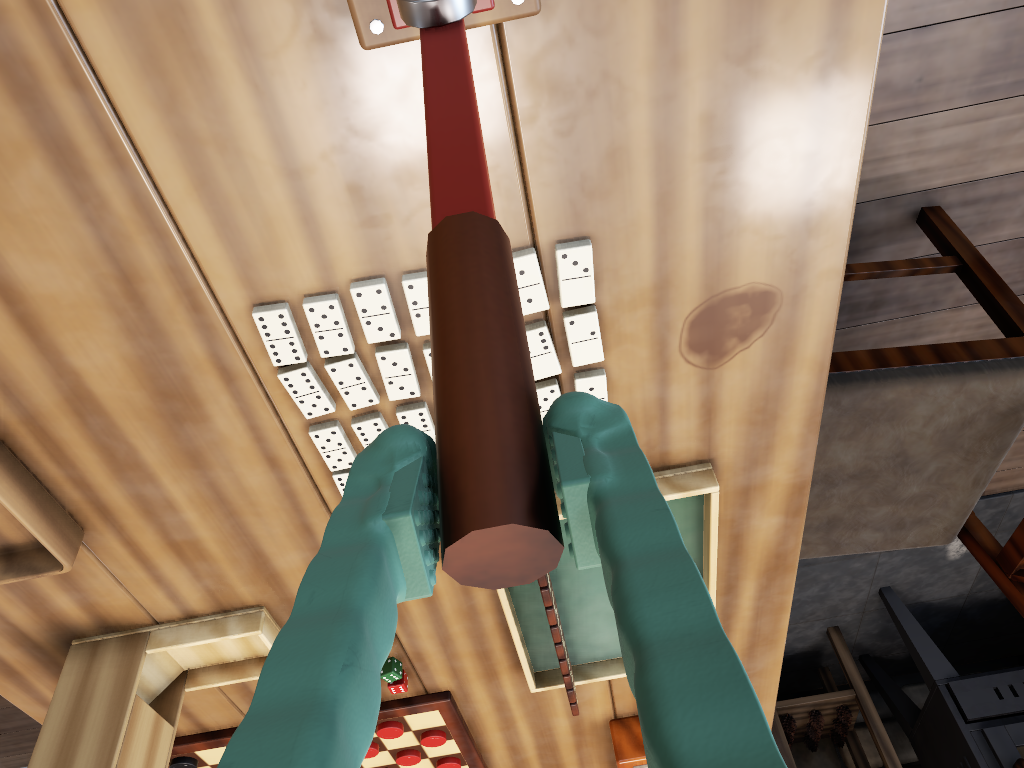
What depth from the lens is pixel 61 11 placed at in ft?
1.327

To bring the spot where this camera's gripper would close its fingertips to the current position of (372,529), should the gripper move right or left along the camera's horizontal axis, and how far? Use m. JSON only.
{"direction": "left", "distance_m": 0.021}

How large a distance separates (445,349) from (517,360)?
1.7 centimetres

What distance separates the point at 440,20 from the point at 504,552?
23.6 cm

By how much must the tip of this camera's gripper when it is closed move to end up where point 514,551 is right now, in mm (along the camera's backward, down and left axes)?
(26, 14, -4)

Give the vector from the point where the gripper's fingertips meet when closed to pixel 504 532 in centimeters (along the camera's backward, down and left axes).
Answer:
(3.2, 0.9, -0.2)

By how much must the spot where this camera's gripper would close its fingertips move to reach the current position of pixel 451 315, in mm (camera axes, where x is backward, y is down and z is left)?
(-8, -34, 11)

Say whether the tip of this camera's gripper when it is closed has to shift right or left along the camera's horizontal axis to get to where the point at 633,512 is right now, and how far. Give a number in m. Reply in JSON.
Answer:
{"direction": "right", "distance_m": 0.023}

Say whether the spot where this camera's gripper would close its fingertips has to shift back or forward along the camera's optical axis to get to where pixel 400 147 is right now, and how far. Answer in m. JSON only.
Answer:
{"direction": "forward", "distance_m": 0.297}

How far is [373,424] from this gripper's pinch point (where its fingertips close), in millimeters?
455

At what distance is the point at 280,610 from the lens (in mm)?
795

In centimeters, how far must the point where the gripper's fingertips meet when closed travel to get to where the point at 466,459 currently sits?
2.3

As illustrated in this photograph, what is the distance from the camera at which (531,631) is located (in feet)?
2.806

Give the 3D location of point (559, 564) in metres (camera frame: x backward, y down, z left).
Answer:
(-0.772, 0.182, -0.048)

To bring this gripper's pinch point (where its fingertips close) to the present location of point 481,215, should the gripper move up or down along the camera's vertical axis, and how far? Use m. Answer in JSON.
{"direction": "up", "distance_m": 0.064}

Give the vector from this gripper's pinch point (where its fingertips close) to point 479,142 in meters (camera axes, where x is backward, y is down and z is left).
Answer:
(-0.068, -0.094, 0.007)

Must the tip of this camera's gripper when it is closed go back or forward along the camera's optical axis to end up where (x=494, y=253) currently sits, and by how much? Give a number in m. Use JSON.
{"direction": "forward", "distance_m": 0.026}

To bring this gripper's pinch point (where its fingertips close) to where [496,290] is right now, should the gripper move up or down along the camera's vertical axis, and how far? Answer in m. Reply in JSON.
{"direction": "up", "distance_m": 0.041}

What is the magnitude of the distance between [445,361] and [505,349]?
0.046 feet

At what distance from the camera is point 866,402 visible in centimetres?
107.4
